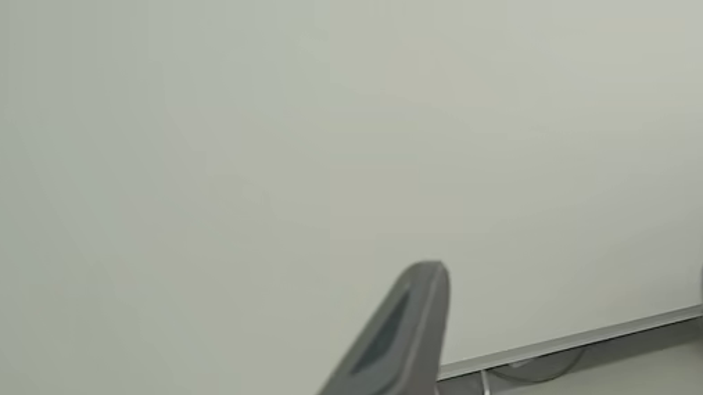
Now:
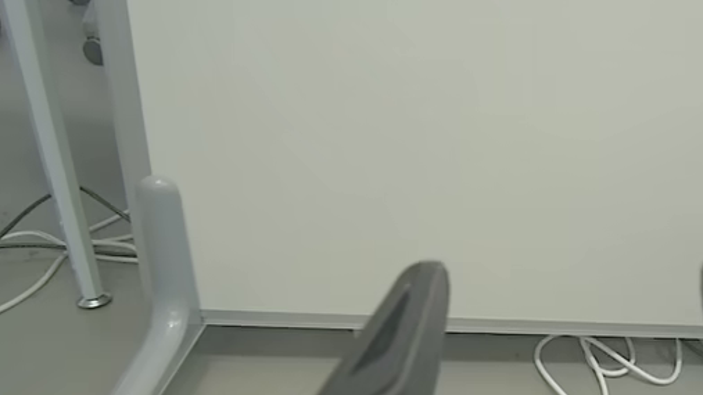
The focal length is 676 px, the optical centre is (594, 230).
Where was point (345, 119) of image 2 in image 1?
[15, 231]
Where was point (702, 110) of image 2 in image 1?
[437, 139]
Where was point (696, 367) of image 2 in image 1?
out of view
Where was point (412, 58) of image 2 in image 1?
[80, 146]
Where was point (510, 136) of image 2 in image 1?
[227, 208]
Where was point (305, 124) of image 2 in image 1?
out of view
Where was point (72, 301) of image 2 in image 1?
out of view
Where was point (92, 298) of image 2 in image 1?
out of view
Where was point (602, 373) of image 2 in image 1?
out of view
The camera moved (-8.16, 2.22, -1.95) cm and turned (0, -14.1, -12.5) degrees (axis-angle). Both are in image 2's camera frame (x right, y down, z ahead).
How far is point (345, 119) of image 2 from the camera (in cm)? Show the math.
Match in image 1: (15, 231)
Lens distortion: too large to triangulate
Depth: about 68.8 cm
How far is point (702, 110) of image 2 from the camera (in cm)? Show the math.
Match in image 1: (437, 139)
Lens distortion: small
With the camera's turn undone = (437, 139) rotated by (0, 14.1, 12.5) degrees = (628, 128)
Disparity in x = 628 - 702 = -74 px
Pixels from centre = 628 - 594 = 34 px
Depth = (focal length * move right - pixels from centre * move ahead) / disparity = (676 * (-8.16) - 34 * (-1.95)) / (-74) = (-5516.16 - (-66.3)) / (-74) = -5449.86 / (-74) = 73.6 cm
